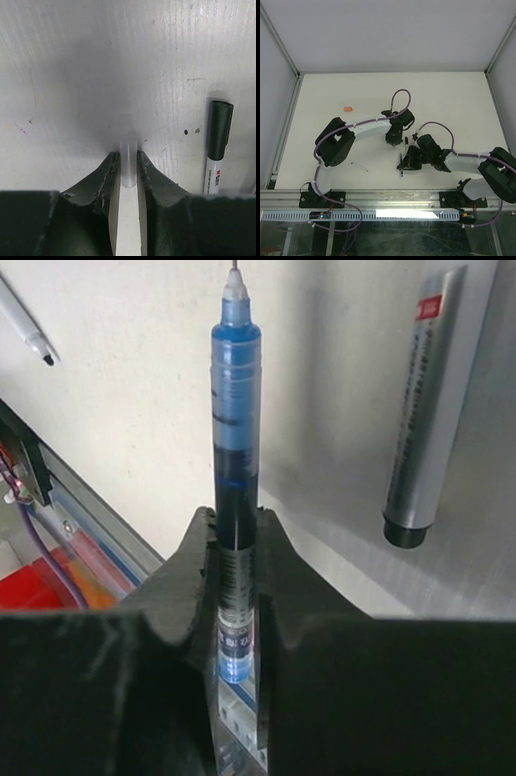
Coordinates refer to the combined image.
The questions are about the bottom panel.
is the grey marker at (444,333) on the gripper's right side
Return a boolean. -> True
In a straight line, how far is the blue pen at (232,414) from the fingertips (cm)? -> From the fingertips, the distance to the blue pen at (232,414) comes to 5.4 cm.
